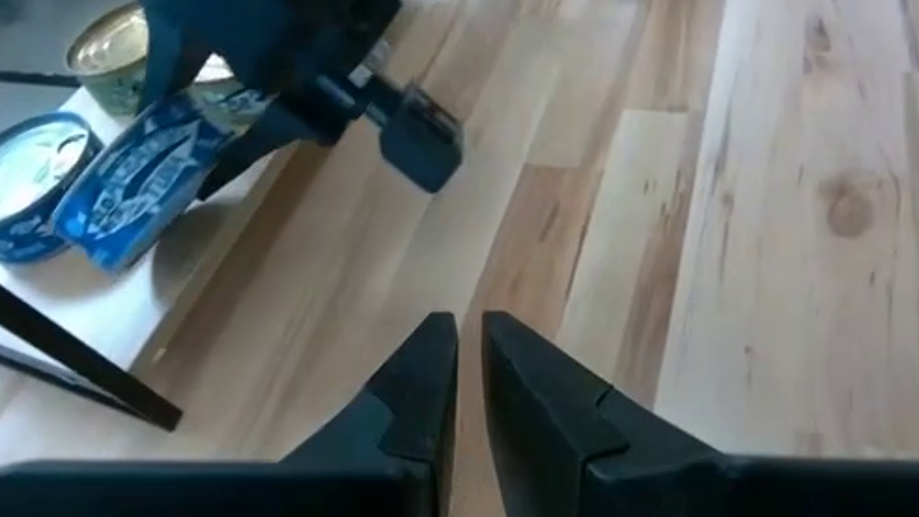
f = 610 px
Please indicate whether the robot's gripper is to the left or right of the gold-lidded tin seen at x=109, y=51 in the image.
right
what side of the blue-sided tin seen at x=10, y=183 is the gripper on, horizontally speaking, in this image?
right
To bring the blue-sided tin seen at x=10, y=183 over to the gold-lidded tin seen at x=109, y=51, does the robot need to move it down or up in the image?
up
